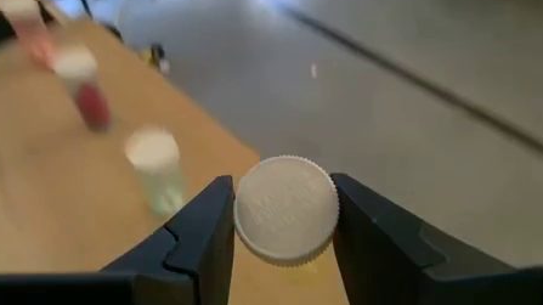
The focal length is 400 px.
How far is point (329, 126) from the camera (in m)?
1.59
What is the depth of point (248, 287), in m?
0.22
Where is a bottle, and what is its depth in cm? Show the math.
Position in the image: (287, 208)
Opposite edges: (286, 156), (286, 265)
Apparent size = 265 - 156 = 109 px
Real size: about 2.7 cm
Distance from the camera = focal length * real size / apparent size = 400 * 2.7 / 109 = 9.9 cm
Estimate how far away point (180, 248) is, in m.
0.07
